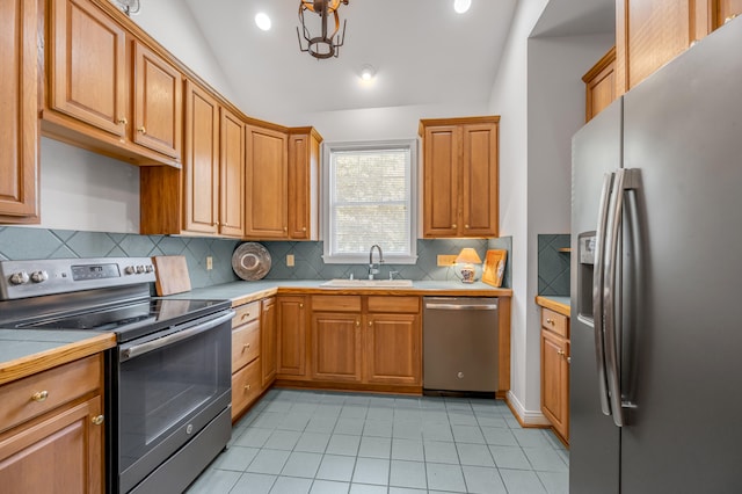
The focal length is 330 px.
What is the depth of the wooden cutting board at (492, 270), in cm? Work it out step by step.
Opposite edges: (498, 249), (491, 286)
Real size ≈ 33.8 cm
Apparent size = sqrt((498 - 491)^2 + (286 - 249)^2) = 38 px
Depth = focal length * real size / apparent size = 330 * 33.8 / 38 = 293.5 cm
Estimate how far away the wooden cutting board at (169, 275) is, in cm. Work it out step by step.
Opposite edges: (169, 255), (174, 294)
Real size ≈ 28.2 cm
Apparent size = sqrt((174 - 169)^2 + (294 - 255)^2) = 39 px
Depth = focal length * real size / apparent size = 330 * 28.2 / 39 = 238.6 cm
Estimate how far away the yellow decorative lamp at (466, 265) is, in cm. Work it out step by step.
Opposite edges: (468, 247), (468, 283)
Real size ≈ 33.8 cm
Apparent size = 283 - 247 = 36 px
Depth = focal length * real size / apparent size = 330 * 33.8 / 36 = 309.8 cm
